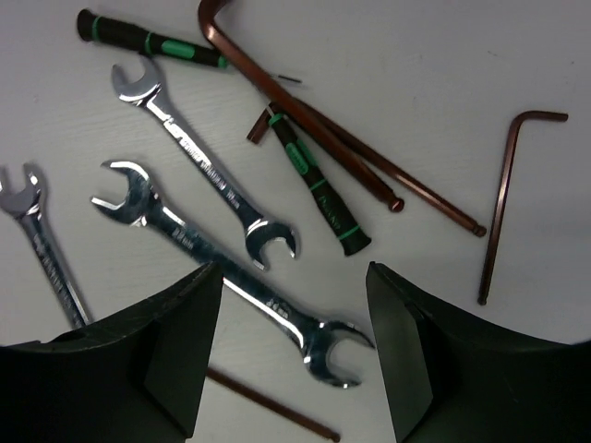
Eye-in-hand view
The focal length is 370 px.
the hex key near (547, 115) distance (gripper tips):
18.9 cm
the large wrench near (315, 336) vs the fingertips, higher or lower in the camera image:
lower
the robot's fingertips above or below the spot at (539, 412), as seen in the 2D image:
above
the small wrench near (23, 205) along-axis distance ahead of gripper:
8.8 cm
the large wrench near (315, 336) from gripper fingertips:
10.8 cm
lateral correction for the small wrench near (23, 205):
left 18.7 cm
